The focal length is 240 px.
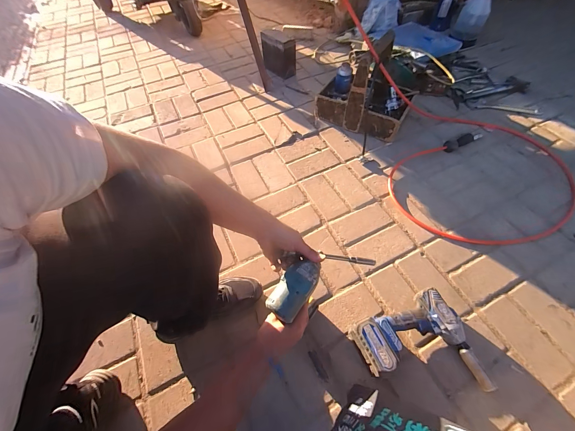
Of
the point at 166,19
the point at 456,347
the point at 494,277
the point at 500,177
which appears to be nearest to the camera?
the point at 456,347

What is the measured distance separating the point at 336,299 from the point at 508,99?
117.7 cm

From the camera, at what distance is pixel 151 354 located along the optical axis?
593 millimetres

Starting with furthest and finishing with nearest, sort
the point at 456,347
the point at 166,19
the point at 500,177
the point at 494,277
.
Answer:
the point at 166,19 > the point at 500,177 > the point at 494,277 > the point at 456,347

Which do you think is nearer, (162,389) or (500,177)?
(162,389)

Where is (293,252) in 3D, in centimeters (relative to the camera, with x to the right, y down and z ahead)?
(1.2, 7.1, 47.3)

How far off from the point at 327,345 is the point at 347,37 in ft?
5.198

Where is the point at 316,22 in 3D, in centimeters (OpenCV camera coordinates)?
(18.4, -122.4, 154.7)

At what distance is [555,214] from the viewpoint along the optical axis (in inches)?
29.32

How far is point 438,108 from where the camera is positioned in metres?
1.039

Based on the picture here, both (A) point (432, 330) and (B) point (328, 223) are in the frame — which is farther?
(B) point (328, 223)

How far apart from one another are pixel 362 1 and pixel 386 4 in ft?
0.915

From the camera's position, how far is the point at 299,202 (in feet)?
2.704

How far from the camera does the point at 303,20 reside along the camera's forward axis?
1577mm

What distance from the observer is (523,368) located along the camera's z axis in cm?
54.3

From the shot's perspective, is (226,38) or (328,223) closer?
(328,223)

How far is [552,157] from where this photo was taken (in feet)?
2.868

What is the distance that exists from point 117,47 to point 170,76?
22.39 inches

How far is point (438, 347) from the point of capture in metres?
0.570

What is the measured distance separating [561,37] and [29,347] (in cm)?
230.1

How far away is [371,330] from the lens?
0.532 metres

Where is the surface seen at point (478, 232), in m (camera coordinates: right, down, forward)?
(0.570, 0.049, 0.725)

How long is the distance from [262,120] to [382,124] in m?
0.497
